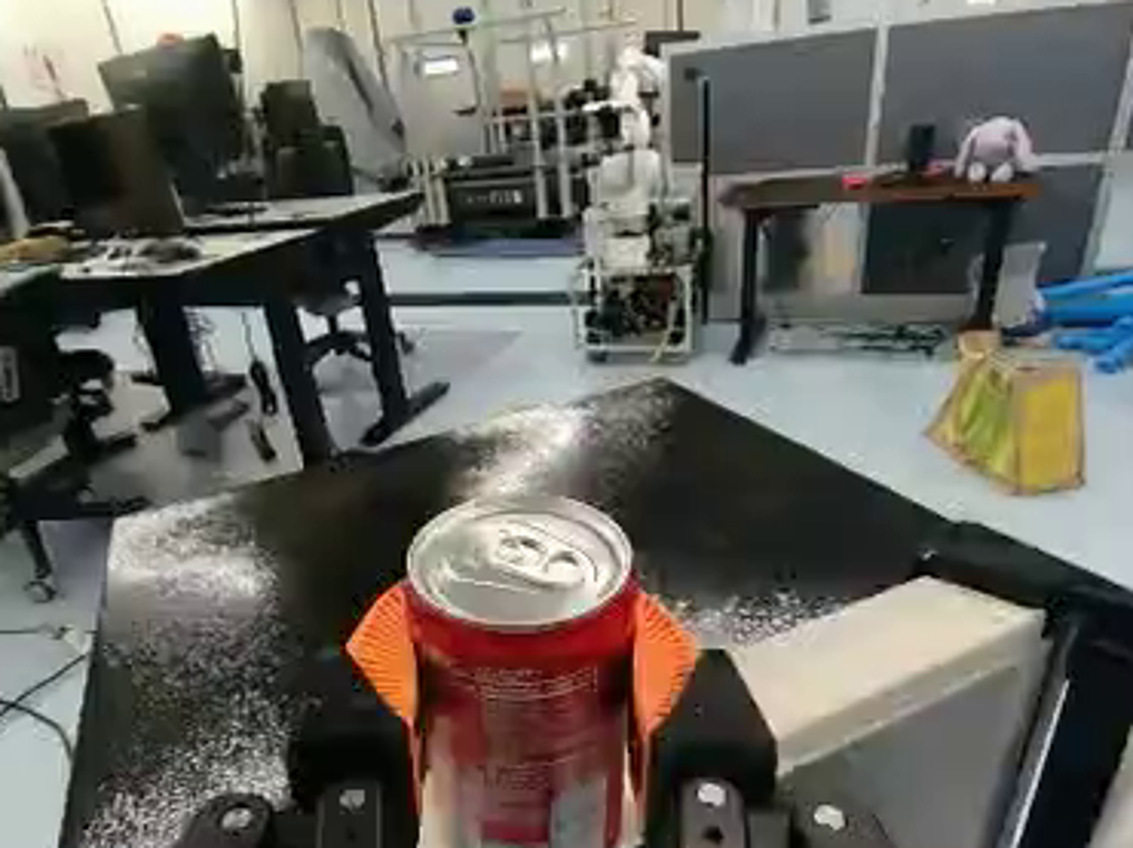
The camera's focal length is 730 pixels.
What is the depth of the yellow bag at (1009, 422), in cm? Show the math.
Actual size ≈ 35.8 cm
Edges: (1001, 486), (1019, 352)
Apparent size = sqrt((1019 - 1001)^2 + (486 - 352)^2) = 135 px
Depth = focal length * actual size / apparent size = 730 * 35.8 / 135 = 193.6 cm
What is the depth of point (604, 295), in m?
3.21
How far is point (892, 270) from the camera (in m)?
3.15
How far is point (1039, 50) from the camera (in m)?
2.72
